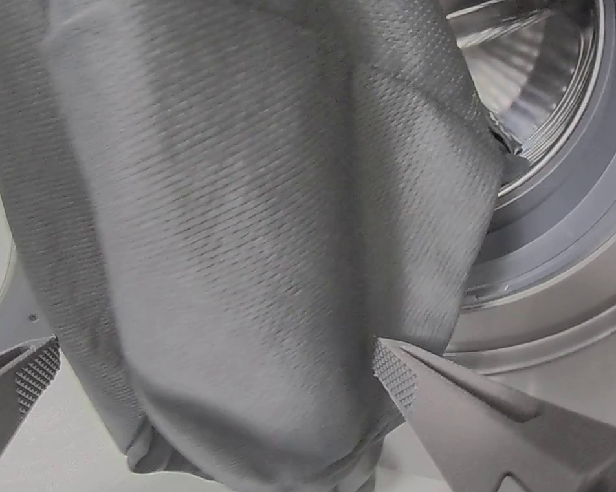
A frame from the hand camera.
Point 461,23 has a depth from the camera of 33 centimetres.
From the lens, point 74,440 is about 42 centimetres away.
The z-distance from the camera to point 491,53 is 36 centimetres.
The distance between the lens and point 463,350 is 25 centimetres.
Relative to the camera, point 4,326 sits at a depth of 22 centimetres.
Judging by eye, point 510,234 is 21 centimetres from the camera.
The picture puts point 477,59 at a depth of 37 centimetres.
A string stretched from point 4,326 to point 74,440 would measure 33 centimetres.
